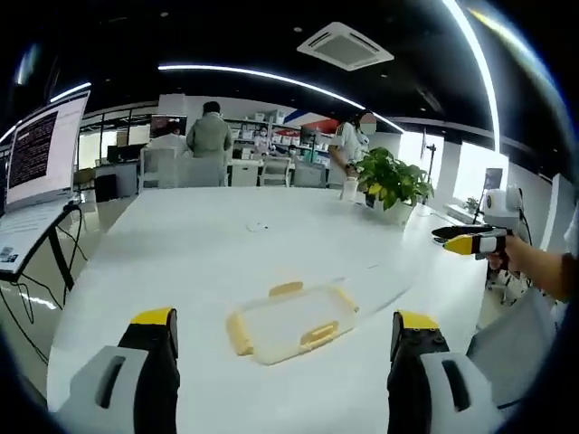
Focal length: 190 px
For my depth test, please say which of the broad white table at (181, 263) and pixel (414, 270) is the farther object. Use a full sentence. Checking the broad white table at (181, 263) against pixel (414, 270), the farther from the camera turns out to be pixel (414, 270).
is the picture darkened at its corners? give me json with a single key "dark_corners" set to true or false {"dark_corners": true}
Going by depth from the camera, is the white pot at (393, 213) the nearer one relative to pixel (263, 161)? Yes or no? Yes
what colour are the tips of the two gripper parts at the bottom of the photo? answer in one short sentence the tips are yellow.
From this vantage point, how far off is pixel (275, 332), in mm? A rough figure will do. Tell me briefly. Along the camera's viewing axis, pixel (275, 332) is 237 mm out.
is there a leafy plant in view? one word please yes
